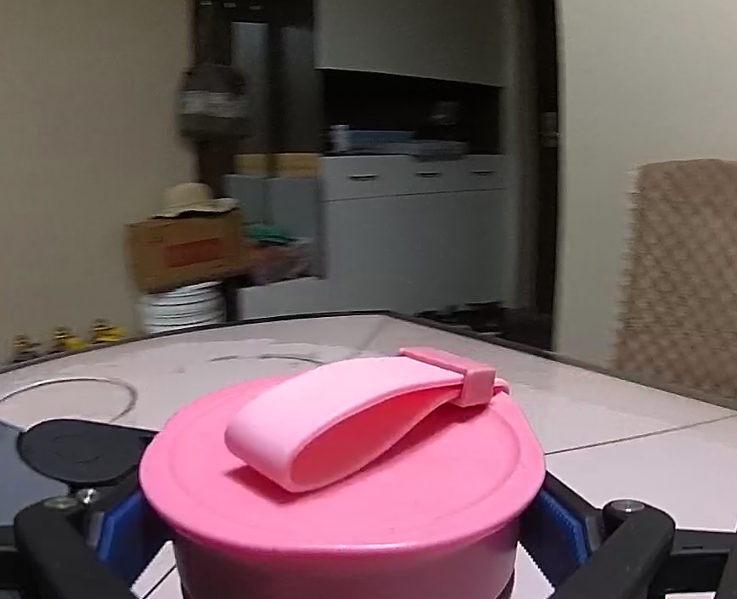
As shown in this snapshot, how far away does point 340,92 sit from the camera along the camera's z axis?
277.0 cm

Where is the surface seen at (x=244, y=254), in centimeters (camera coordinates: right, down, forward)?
(-46.6, -17.2, 236.6)

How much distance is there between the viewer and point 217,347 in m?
0.678

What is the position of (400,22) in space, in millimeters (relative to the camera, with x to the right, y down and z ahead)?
(150, -1235, 2636)

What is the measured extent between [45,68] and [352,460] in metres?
2.390

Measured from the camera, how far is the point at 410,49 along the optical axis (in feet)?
8.878

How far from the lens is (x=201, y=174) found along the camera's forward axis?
2524 mm

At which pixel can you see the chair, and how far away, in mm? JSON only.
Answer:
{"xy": [731, 288], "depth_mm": 1028}

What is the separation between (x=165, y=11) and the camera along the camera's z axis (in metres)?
2.264

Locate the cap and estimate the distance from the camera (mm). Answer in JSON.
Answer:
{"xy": [340, 500], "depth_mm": 113}

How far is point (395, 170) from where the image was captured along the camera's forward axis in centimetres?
273.7

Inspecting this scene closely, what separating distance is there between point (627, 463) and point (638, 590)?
0.371 meters

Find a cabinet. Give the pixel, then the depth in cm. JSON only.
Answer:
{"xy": [383, 110], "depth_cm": 295.8}

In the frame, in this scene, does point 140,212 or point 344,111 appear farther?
point 344,111

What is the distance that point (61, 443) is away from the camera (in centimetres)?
19.5

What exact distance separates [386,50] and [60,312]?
1.735m

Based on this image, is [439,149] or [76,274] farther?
[439,149]

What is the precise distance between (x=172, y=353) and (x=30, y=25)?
195.0 cm

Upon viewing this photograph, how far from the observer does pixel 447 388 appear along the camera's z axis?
137 millimetres
